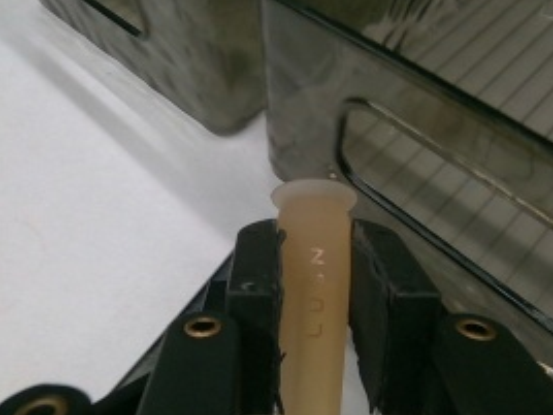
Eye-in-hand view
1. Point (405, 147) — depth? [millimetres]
The depth is 175 millimetres.
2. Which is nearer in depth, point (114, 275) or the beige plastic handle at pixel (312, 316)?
It's the beige plastic handle at pixel (312, 316).
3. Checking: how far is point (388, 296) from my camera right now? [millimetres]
About 70 millimetres from the camera.
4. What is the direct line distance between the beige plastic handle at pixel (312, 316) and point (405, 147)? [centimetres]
Somewhere around 10.9 centimetres.
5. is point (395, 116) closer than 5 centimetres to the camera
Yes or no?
no
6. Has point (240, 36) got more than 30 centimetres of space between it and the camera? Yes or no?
no
